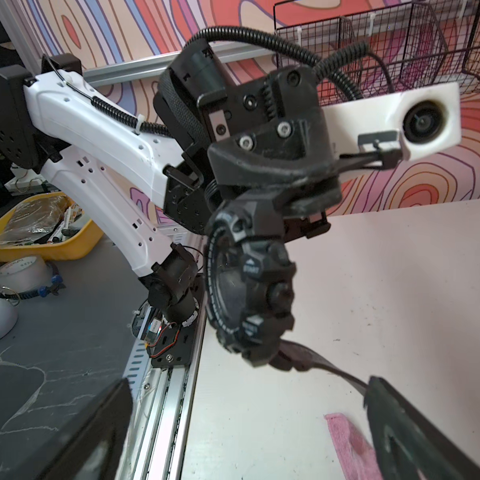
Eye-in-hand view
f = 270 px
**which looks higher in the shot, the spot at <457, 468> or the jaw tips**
The jaw tips are higher in the shot.

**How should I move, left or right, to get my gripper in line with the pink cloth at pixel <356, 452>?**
Going by the photo, right.

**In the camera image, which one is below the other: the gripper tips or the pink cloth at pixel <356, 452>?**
The pink cloth at pixel <356, 452> appears below the gripper tips in the camera image.

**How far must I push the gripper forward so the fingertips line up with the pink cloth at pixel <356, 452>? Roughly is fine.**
Roughly 13 centimeters ahead of the tips.

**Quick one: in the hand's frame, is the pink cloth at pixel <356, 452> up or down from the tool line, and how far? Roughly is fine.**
Move 29 centimeters down.

